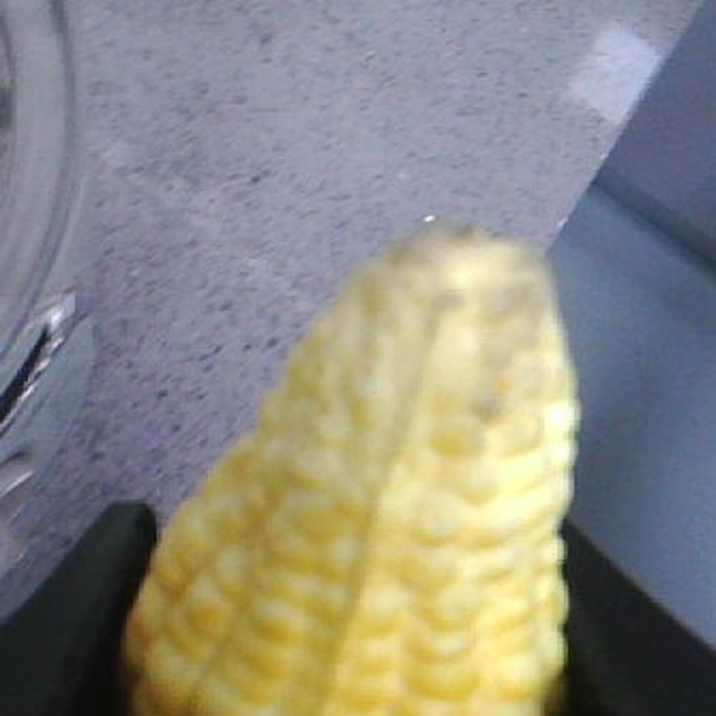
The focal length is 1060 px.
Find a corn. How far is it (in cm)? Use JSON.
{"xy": [346, 633], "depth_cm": 8.0}
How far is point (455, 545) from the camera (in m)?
0.081
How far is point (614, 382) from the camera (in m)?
1.406
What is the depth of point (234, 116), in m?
0.417
